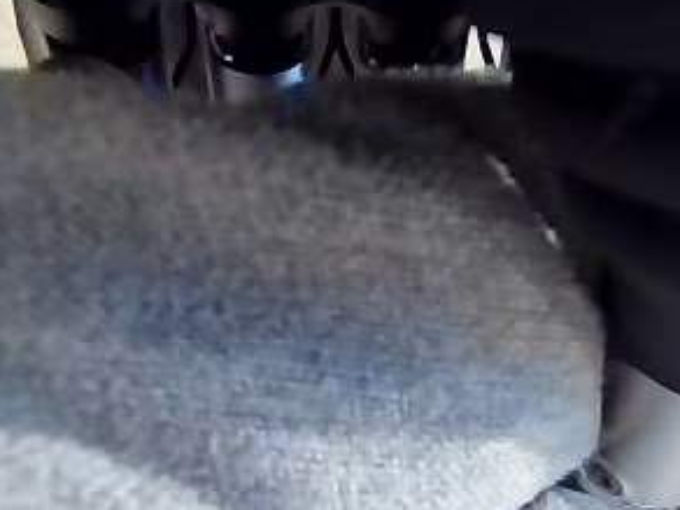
Depth to the spot at pixel (29,89), please.
[1] 12.0 centimetres [2] 7.5 centimetres
-> 2
Compute the depth of the spot at pixel (287,471) in camera coordinates.
[1] 26.3 centimetres [2] 10.3 centimetres [3] 16.5 centimetres [4] 6.5 centimetres
-> 4
Looking at this photo, what's the depth of the spot at pixel (331,327)?
[1] 28.4 centimetres [2] 6.9 centimetres [3] 14.0 centimetres [4] 3.4 centimetres
-> 2
